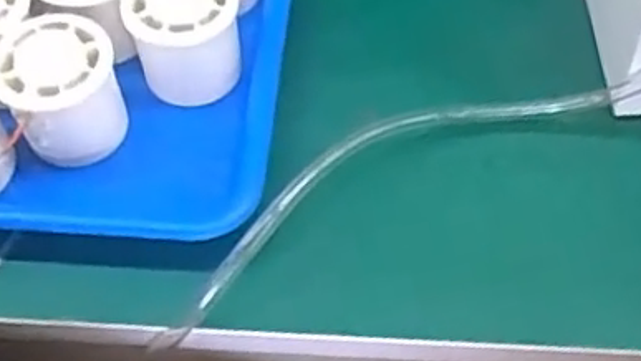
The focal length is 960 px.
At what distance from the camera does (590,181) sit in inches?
18.85

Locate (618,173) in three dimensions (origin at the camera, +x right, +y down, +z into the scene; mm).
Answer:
(150, -4, 478)

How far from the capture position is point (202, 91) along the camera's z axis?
497 mm

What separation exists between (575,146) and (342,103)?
0.12 m

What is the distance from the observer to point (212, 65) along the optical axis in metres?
0.48

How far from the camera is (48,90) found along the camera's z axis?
17.34 inches

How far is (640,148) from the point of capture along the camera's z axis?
479 mm

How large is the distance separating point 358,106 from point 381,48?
0.129ft

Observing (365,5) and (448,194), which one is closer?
(448,194)

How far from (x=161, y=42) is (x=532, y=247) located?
208 mm

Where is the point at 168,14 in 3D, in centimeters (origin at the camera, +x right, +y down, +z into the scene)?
(-7.4, -8.1, 46.3)

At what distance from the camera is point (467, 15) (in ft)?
1.74

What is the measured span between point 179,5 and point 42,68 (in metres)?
0.07

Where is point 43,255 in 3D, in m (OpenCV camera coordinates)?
(-0.131, 0.036, 0.461)

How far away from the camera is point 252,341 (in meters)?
0.44

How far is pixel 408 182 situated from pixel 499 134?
5.4cm

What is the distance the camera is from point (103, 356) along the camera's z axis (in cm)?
46.7

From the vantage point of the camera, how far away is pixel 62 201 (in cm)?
46.1

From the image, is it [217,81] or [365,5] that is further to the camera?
[365,5]

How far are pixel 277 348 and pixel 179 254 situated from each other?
6.4 cm

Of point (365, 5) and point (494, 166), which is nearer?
point (494, 166)
